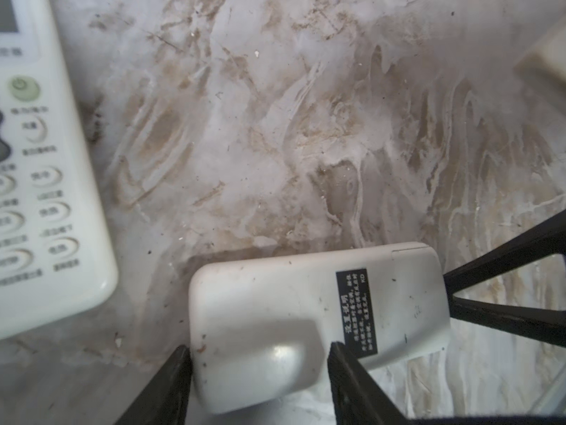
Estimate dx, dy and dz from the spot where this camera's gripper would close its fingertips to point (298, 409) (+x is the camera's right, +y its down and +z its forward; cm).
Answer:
(1.8, 3.3, 2.1)

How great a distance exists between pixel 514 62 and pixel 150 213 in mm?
346

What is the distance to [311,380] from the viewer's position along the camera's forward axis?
10.0 centimetres

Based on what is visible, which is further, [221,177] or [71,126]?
[221,177]

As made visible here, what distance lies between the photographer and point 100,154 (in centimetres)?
9.9

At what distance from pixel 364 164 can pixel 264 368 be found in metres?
0.124

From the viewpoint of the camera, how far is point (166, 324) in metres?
0.097

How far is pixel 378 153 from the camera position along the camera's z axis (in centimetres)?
16.6

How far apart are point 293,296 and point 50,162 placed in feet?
0.332

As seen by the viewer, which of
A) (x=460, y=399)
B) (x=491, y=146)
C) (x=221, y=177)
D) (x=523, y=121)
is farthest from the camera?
(x=523, y=121)

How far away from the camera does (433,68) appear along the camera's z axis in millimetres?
207

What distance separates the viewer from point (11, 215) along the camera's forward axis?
65 mm

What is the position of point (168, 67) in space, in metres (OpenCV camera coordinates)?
(-0.059, -0.069, 0.120)

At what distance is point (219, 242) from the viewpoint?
0.370ft

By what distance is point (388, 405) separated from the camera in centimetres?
6.4

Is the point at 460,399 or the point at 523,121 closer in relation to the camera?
the point at 460,399

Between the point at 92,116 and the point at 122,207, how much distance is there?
41 mm

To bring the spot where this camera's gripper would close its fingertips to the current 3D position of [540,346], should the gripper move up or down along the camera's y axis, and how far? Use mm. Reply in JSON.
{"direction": "down", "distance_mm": 38}

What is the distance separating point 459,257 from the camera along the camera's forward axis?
0.177 metres

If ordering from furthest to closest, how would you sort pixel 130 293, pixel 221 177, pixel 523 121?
1. pixel 523 121
2. pixel 221 177
3. pixel 130 293

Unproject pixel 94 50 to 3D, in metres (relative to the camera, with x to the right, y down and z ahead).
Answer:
(-0.089, -0.071, 0.107)

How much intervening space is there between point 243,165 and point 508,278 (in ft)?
0.692

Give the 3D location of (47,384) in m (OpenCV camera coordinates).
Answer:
(-0.087, 0.059, 0.077)

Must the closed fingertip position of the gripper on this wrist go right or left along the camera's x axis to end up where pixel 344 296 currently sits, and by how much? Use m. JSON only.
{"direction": "right", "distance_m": 0.038}

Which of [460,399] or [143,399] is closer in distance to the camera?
[143,399]

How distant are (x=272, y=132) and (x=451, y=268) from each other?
14.6 cm

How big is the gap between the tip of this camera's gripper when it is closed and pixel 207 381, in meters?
0.020
